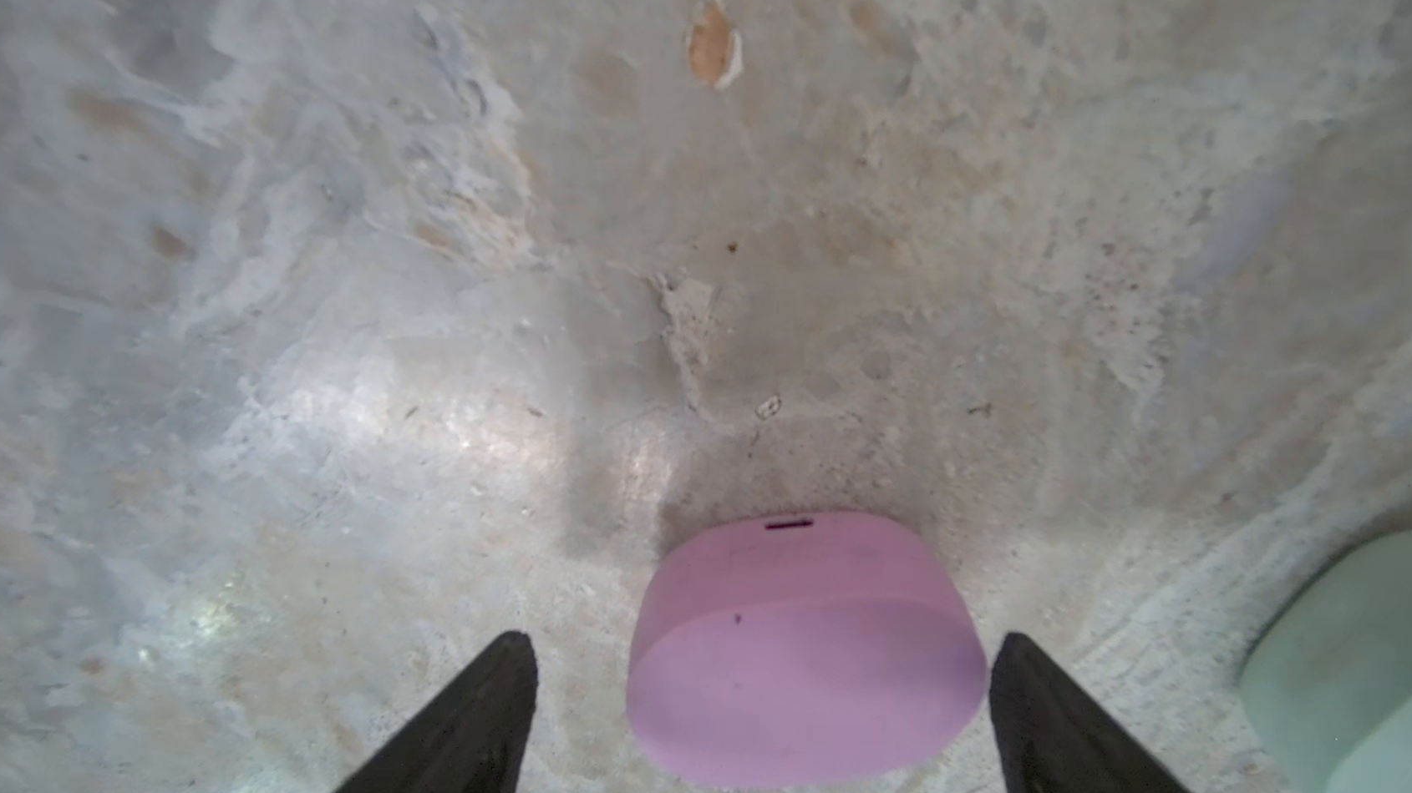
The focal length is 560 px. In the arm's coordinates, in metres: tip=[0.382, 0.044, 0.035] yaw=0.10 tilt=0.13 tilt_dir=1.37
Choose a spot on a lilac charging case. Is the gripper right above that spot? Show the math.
Lilac charging case: at (802, 655)
Where the gripper would land: (743, 669)
Error right in the image ≈ 0.009 m
Error up in the image ≈ 0.007 m
Image right, in the arm's axes = (cos(yaw), sin(yaw)) = (cos(0.10), sin(0.10)) = (0.995, 0.100)
Image up, in the arm's axes = (-sin(yaw), cos(yaw)) = (-0.100, 0.995)
Move = error right × image right + error up × image up = 0.009 × (0.995, 0.100) + 0.007 × (-0.100, 0.995) = (0.008, 0.008) m
Target = tip + move = (0.382, 0.044) + (0.008, 0.008) = (0.390, 0.052) m
Distance to move = √(0.008² + 0.008²) = 0.011 m
Lined up (within 0.02 m)? 0.011 < 0.02, so yes
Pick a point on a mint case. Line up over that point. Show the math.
Mint case: at (1408, 664)
Where the gripper would land: (743, 669)
Error right in the image ≈ 0.118 m
Error up in the image ≈ -0.004 m
Image right, in the arm's axes = (cos(yaw), sin(yaw)) = (cos(0.10), sin(0.10)) = (0.995, 0.100)
Image up, in the arm's axes = (-sin(yaw), cos(yaw)) = (-0.100, 0.995)
Move = error right × image right + error up × image up = 0.118 × (0.995, 0.100) + (-0.004) × (-0.100, 0.995) = (0.118, 0.008) m
Target = tip + move = (0.382, 0.044) + (0.118, 0.008) = (0.500, 0.052) m
Distance to move = √(0.118² + 0.008²) = 0.118 m
Lined up already (within 0.02 m)? 0.118 ≥ 0.02, so no
